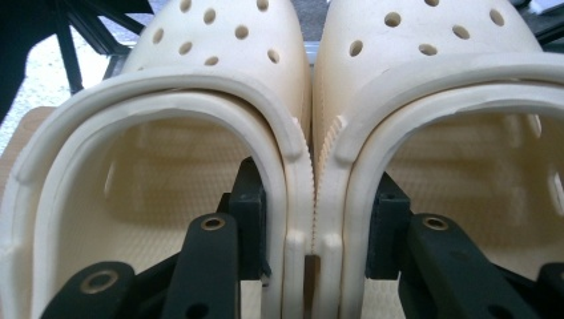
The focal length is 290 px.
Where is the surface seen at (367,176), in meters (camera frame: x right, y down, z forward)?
(0.021, 0.004, 0.069)

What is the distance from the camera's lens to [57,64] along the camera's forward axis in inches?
48.65

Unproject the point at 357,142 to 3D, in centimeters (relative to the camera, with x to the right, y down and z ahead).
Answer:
(1.8, -0.4, 6.9)

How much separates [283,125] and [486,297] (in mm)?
51

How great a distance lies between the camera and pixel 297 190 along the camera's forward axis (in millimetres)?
73

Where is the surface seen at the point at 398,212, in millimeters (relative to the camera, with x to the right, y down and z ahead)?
(29, 13, 70)

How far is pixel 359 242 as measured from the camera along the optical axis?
2.87 inches

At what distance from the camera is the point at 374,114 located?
67 mm

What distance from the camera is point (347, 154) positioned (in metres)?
0.069

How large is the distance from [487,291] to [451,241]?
1.3cm

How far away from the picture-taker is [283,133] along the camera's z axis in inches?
2.81

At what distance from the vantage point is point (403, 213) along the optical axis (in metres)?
0.071

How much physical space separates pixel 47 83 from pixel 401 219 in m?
1.561

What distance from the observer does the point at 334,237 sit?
74 mm

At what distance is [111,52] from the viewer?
4.082ft
